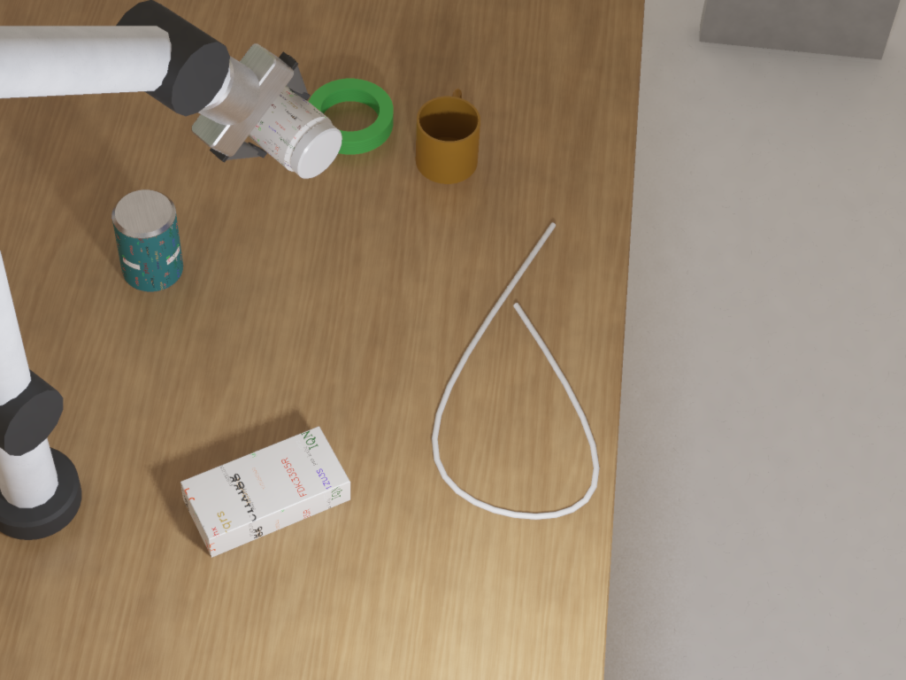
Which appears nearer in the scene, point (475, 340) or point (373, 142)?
point (475, 340)

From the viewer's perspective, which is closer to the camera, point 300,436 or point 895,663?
point 300,436

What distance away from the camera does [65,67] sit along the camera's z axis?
1.56 metres

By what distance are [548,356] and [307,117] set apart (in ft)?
1.36

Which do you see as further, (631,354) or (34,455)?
(631,354)

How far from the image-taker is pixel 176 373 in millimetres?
2092

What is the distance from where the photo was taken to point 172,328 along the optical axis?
6.990 feet

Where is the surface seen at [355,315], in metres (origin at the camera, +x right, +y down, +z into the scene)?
(-0.117, -0.029, 2.151)

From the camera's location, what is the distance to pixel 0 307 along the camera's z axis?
1.68 meters

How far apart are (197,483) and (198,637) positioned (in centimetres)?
16.9

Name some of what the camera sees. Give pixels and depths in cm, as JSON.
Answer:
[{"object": "jar", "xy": [297, 135], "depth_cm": 193.5}]

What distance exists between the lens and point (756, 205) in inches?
132.44

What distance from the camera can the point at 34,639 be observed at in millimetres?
1886

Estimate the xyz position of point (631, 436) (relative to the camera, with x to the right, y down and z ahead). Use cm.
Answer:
(30.3, 16.3, 305.0)

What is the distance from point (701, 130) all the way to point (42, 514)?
6.196 feet

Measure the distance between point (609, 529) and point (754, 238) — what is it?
1438mm

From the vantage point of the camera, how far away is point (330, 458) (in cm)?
198.5

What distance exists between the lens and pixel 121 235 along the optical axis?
208.4 centimetres
